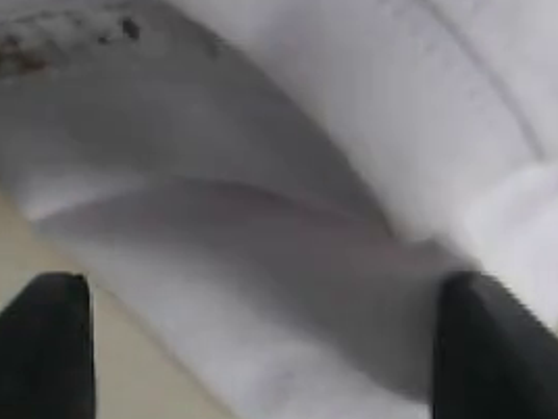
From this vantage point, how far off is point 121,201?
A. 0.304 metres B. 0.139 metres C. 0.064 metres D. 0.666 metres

B.

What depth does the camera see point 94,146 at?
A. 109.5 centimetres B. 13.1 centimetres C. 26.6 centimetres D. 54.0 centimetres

B.

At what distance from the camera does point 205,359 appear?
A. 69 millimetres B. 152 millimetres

B.

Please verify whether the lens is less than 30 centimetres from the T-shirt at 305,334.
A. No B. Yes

B.

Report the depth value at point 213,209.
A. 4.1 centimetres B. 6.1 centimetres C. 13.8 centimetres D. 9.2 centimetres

C.

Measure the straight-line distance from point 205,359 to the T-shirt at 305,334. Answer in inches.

0.6 inches

